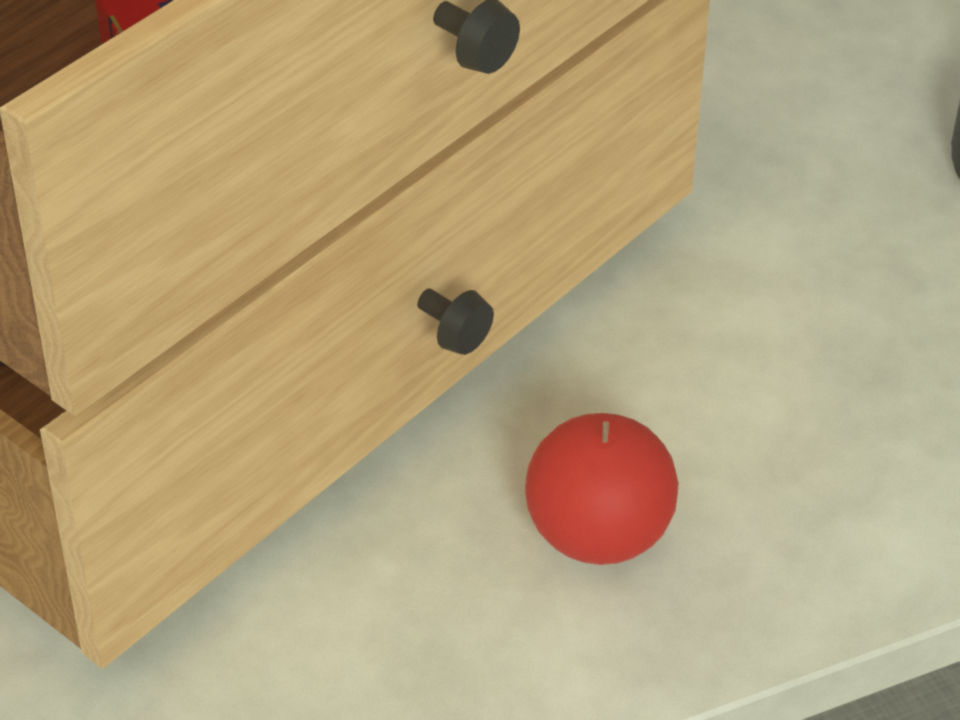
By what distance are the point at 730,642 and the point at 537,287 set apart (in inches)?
7.55

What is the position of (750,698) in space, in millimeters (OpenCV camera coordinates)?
(109, 137, 938)

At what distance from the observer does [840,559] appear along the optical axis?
0.99m

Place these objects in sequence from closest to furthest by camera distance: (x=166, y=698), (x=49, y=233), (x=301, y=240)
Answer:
(x=49, y=233) < (x=301, y=240) < (x=166, y=698)

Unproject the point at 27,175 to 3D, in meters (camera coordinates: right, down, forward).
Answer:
(-0.143, -0.058, 0.732)

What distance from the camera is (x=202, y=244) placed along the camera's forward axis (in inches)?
32.14

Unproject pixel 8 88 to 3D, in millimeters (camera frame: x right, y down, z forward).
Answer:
(-189, -109, 933)

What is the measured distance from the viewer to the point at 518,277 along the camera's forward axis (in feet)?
3.38

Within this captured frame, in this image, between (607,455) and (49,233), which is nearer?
(49,233)

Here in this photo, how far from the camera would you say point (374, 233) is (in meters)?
0.92

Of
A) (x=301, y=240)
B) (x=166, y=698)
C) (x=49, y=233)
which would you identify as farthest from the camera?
(x=166, y=698)

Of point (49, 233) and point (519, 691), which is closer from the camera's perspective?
point (49, 233)

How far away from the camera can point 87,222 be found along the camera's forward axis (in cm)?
76.1

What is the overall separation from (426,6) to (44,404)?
28.3cm

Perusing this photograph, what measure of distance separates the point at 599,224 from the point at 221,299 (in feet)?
0.90

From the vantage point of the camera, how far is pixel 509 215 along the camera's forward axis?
99.8cm

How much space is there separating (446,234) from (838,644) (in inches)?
9.21

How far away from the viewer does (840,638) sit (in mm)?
959

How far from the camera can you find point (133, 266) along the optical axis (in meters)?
0.79

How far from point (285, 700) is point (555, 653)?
112 millimetres

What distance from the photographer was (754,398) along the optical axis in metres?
1.05

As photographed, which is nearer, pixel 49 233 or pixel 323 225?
pixel 49 233

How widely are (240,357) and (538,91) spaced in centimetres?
18.0
